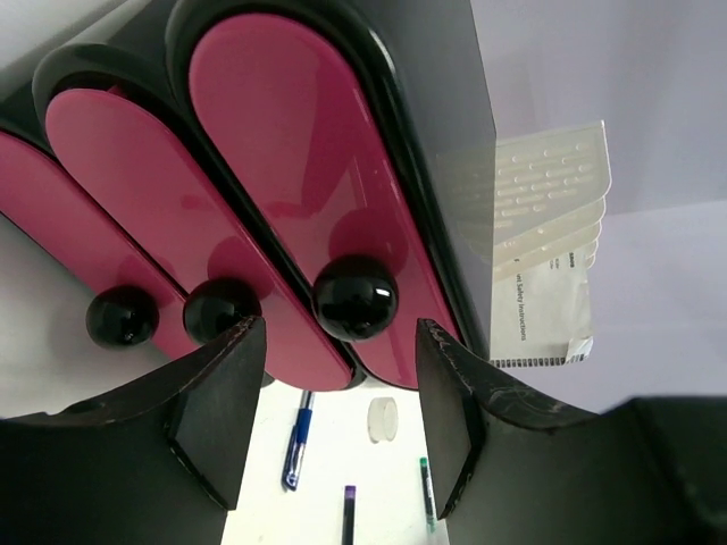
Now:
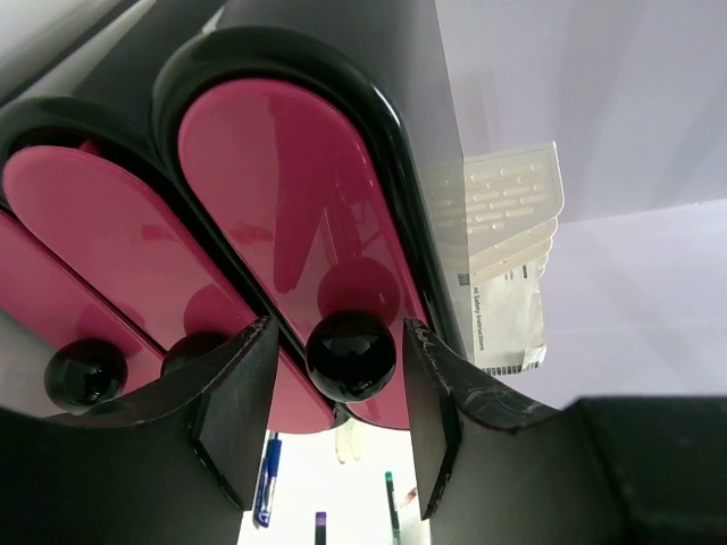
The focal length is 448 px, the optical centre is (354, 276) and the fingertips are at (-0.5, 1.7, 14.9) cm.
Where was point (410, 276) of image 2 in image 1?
[415, 229]
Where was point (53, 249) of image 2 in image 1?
[91, 193]
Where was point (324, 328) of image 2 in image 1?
[330, 269]
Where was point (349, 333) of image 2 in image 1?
[352, 273]
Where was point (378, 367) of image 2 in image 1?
[380, 310]
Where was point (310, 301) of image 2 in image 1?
[319, 245]
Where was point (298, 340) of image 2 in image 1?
[307, 283]
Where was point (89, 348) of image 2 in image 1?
[125, 294]
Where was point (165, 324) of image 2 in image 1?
[191, 271]
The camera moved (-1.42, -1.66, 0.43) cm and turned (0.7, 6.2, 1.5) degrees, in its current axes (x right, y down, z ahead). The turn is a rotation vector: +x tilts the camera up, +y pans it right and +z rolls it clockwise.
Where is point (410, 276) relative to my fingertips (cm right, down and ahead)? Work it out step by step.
Match in image 1: (415, 229)
Lens distortion: small
Corrected for the turn = (415, 229) rotated by (-0.7, -6.2, -1.5) degrees = (365, 234)
Parallax in x = 365 - 410 = -45 px
Pixels from centre = 365 - 354 = 11 px
Depth = (focal length * move right - pixels from centre * move ahead) / parallax = (448 * (-1.42) - 11 * 0.43) / (-45) = (-636.16 - 4.73) / (-45) = -640.89 / (-45) = 14.2 cm
Right of the camera = (x - centre x) * depth / focal length = (410 - 354) * 14.2 / 448 = 1.8 cm
Down from the camera = (y - centre y) * depth / focal length = (276 - 276) * 14.2 / 448 = 0.0 cm
Offset = (right, down, depth) - fingertips = (1.8, 0.0, 14.2) - (-0.5, 1.7, 14.9) = (2.3, -1.7, -0.7) cm
Between the fingers? maybe
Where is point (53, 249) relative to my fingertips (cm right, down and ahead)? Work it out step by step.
Match in image 1: (91, 193)
Lens distortion: small
Corrected for the turn = (91, 193) rotated by (-0.7, -6.2, -1.5) degrees = (20, 201)
Parallax in y = 201 - 249 = -48 px
Pixels from centre = 201 - 276 = -75 px
Depth = (focal length * move down - pixels from centre * move ahead) / parallax = (448 * (-1.66) - (-75) * 0.43) / (-48) = (-743.68 - (-32.25)) / (-48) = -711.43 / (-48) = 14.8 cm
Right of the camera ~ -10.1 cm
Down from the camera ~ -0.9 cm
Offset = (right, down, depth) - fingertips = (-10.1, -0.9, 14.8) - (-0.5, 1.7, 14.9) = (-9.6, -2.6, -0.1) cm
Between the fingers? no
